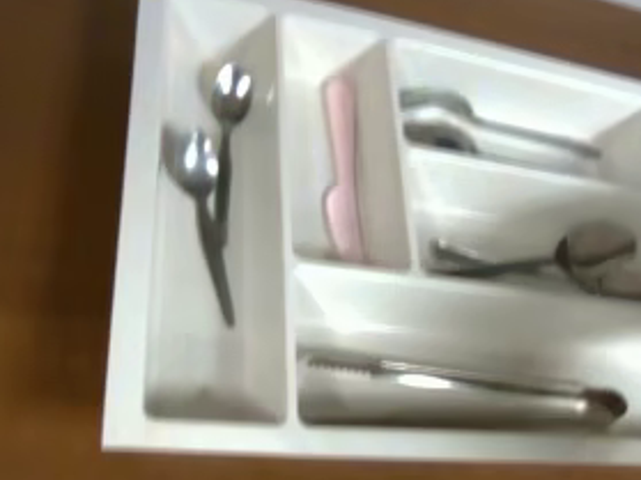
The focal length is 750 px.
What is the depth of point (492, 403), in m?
0.489
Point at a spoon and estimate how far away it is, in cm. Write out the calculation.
Position in the image: (194, 166)
Opposite edges: (184, 133), (234, 307)
Size in pixels = √((234 - 184)² + (307 - 133)²) = 181 px
Physical size ≈ 11.3 cm
Depth = focal length · physical size / size in pixels = 750 · 11.3 / 181 = 46.8 cm
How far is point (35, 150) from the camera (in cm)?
45.5
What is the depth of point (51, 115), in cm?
47.0
